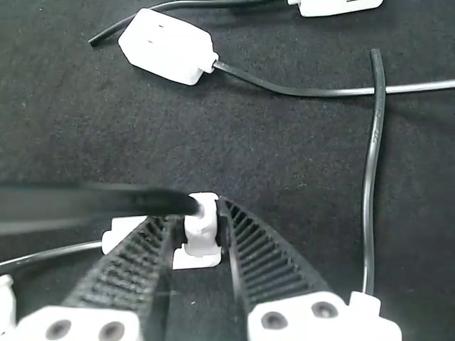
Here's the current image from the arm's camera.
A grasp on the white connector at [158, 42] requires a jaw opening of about 33 mm.
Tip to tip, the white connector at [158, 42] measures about 55 mm.
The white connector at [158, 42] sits 181 mm from the camera.
